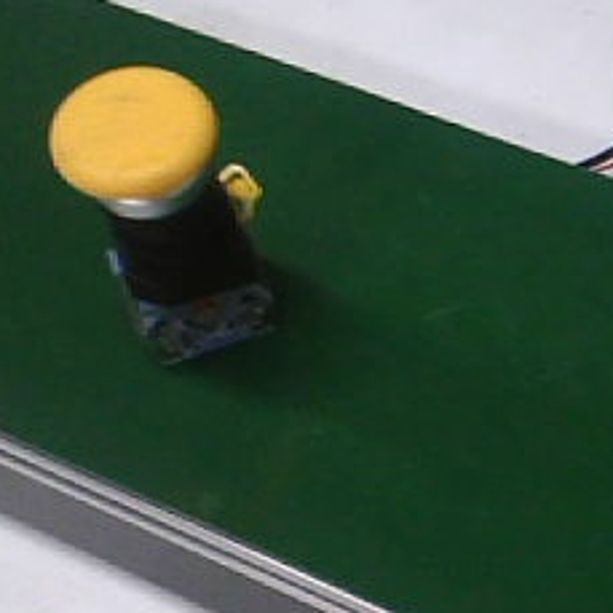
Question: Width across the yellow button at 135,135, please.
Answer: Roughly 0.035 m.

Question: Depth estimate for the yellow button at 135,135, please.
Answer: Roughly 0.282 m.

